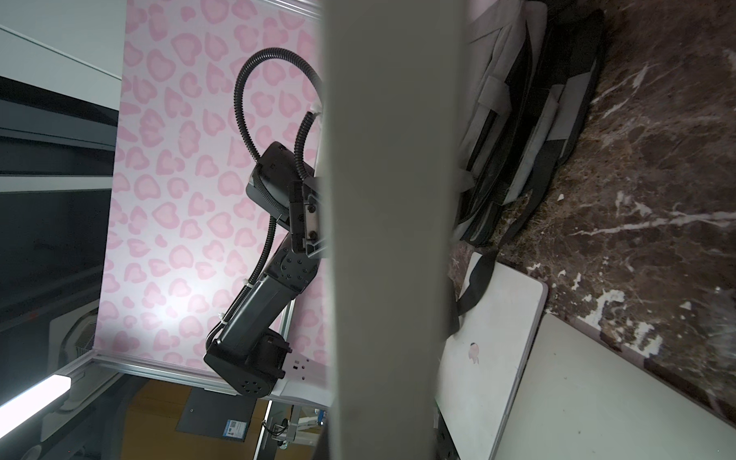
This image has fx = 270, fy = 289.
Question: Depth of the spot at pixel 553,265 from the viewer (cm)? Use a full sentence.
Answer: The distance between the lens and the spot at pixel 553,265 is 36.5 centimeters.

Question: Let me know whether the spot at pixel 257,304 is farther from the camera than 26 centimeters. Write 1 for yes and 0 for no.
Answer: 1

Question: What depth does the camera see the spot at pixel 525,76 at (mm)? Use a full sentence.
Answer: The z-distance from the camera to the spot at pixel 525,76 is 426 millimeters.

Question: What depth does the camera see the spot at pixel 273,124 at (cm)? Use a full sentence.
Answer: The range from the camera to the spot at pixel 273,124 is 77.5 centimeters.

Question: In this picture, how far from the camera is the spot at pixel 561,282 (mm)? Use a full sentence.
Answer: In camera coordinates, the spot at pixel 561,282 has a depth of 346 millimeters.

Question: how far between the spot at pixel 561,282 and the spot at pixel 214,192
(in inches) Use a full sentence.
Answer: Between the spot at pixel 561,282 and the spot at pixel 214,192, the distance is 33.0 inches.

